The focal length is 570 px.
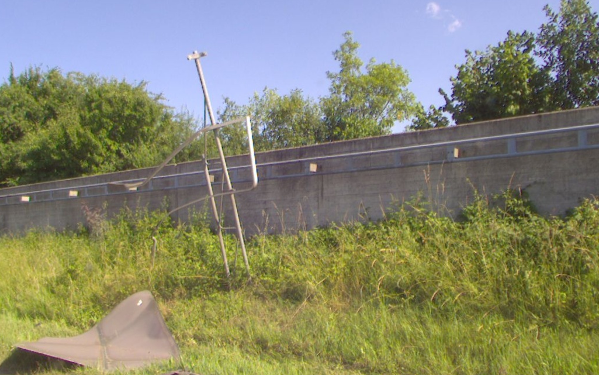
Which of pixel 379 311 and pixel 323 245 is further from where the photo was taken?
pixel 323 245

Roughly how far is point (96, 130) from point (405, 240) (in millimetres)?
11148

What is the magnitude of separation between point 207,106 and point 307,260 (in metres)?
2.63

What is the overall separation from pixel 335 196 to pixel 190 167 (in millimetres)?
3665

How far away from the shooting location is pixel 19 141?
19500mm

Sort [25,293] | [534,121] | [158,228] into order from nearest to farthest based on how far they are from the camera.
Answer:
[534,121] < [158,228] < [25,293]

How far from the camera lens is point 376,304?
24.6 feet

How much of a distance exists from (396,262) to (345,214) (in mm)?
1937

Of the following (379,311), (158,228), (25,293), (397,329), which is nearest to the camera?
(397,329)

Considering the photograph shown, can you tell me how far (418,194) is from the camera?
29.1 ft

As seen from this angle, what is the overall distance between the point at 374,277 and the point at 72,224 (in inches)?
385

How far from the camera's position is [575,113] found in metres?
9.37

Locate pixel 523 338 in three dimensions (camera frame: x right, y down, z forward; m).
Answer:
(2.38, 1.55, 6.16)

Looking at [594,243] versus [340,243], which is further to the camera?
[340,243]

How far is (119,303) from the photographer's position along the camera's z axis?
10.1 meters

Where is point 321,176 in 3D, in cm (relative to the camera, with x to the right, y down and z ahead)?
(36, -17, 994)

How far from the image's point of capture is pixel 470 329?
256 inches

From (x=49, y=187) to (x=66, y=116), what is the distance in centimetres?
271

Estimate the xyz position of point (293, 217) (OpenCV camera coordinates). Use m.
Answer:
(-0.11, 0.52, 10.26)

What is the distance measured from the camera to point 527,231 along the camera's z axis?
7233mm

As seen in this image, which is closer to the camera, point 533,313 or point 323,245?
point 533,313

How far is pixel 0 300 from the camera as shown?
458 inches

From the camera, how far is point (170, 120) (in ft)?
57.8
